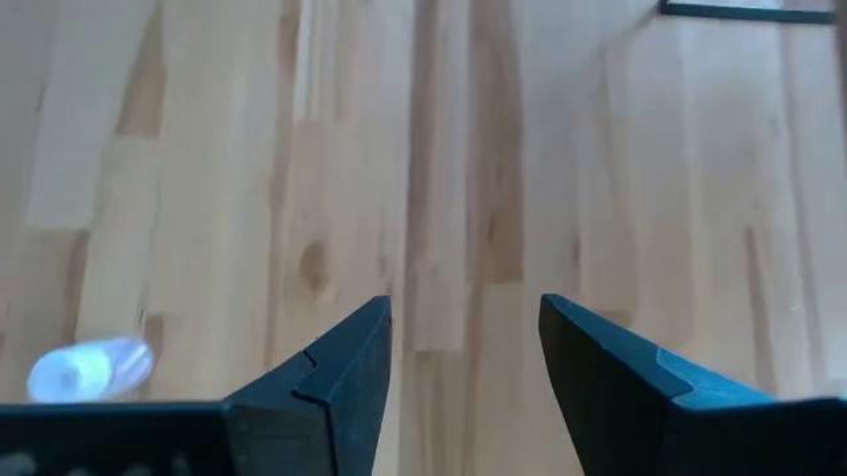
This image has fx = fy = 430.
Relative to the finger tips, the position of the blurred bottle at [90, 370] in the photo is lower.
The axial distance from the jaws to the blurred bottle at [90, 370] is 9 cm.
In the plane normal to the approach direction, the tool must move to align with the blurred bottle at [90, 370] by 20 cm left and 9 cm down.
